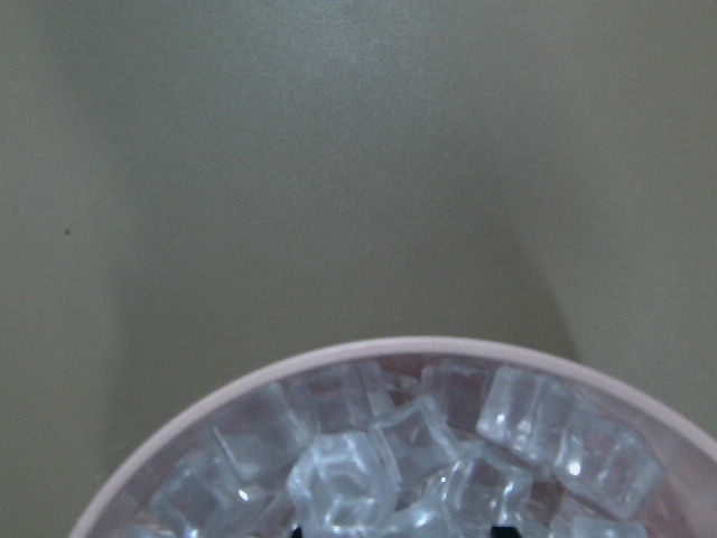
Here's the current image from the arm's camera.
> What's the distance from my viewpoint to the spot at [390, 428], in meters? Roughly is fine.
0.16 meters.
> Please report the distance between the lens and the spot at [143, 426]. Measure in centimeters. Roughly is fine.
22 centimeters.
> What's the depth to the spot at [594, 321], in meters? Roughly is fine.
0.21 meters.
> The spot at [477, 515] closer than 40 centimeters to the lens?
Yes.
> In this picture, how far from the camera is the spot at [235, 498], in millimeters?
150 millimeters.
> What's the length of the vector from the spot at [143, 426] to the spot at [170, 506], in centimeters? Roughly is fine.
9 centimeters.
